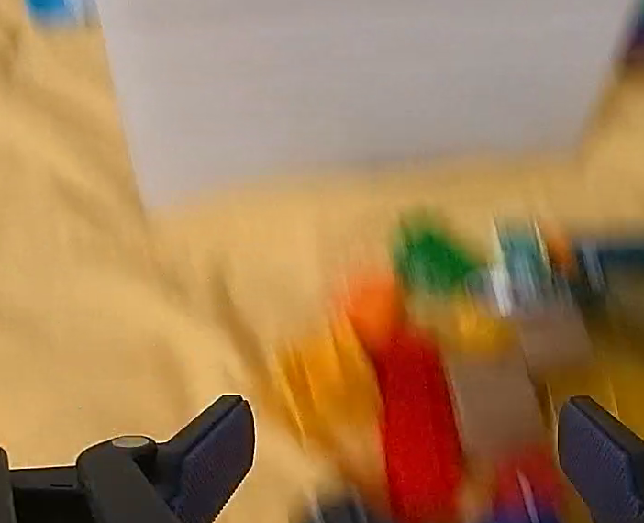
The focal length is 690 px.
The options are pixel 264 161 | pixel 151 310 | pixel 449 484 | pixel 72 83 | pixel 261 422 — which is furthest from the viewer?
pixel 72 83

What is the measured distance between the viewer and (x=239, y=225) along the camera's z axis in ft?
1.00

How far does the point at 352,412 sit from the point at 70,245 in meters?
0.15

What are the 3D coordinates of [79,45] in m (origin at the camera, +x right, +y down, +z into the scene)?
(-0.162, -0.139, 0.414)

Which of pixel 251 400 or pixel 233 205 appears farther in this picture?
pixel 233 205

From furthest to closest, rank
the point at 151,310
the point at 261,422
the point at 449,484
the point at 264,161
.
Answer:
the point at 264,161
the point at 151,310
the point at 261,422
the point at 449,484

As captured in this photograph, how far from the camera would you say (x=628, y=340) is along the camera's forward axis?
26.8cm

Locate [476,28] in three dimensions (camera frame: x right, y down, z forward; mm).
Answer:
(63, -97, 270)

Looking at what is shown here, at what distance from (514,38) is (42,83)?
277mm

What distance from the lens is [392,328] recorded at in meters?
0.26

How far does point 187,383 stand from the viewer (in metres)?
0.25

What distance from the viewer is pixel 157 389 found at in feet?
0.82

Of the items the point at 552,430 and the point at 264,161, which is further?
the point at 264,161

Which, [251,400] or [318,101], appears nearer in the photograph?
[251,400]

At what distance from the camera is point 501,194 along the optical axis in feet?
1.07

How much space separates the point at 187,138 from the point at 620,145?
24.3cm

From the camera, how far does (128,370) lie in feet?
0.84

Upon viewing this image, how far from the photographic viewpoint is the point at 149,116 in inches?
10.77

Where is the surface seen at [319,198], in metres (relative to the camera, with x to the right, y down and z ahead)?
(-0.001, -0.028, 0.312)

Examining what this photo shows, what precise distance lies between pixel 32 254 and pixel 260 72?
0.429 feet

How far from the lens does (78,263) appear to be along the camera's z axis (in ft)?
0.94

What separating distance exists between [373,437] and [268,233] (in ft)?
0.34
